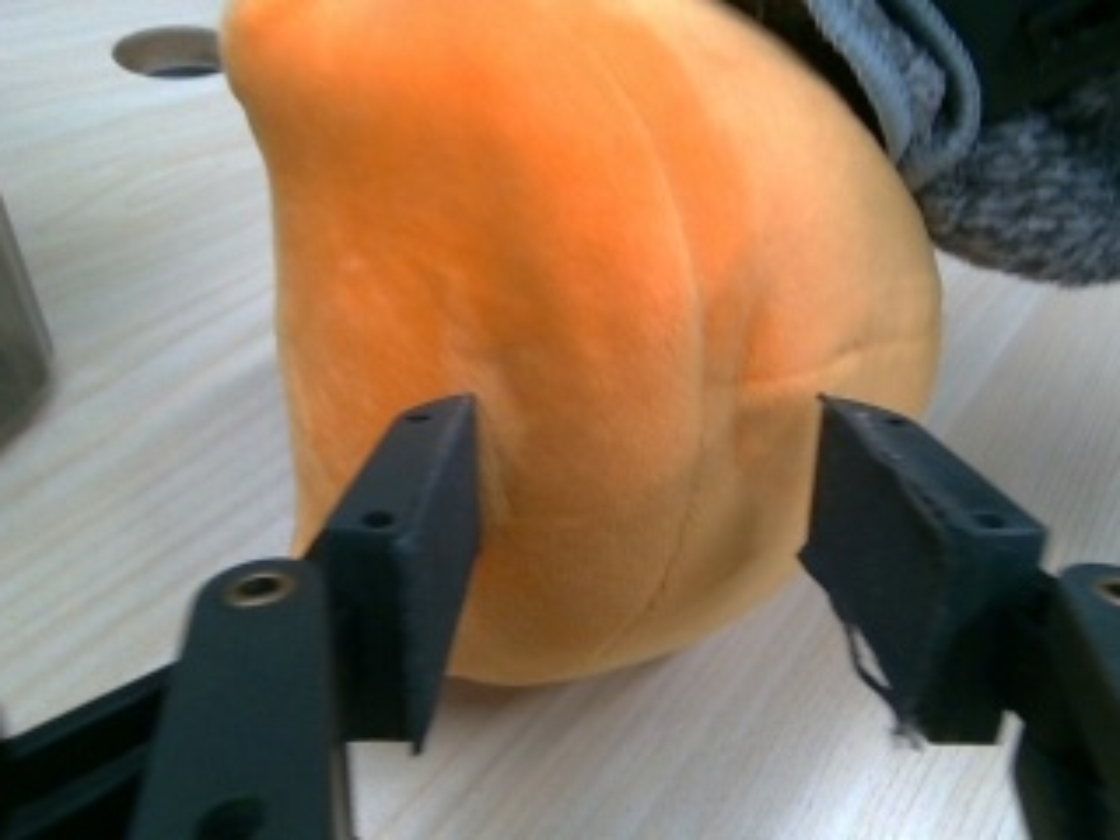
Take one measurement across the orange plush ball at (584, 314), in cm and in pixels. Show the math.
Physical size ≈ 11.3 cm
Endpoints: (282, 357), (934, 266)
Apparent size = √((934 - 282)² + (357 - 266)²) = 658 px
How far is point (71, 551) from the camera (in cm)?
16.3
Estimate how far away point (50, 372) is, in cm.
18.9
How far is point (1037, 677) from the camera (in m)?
0.069
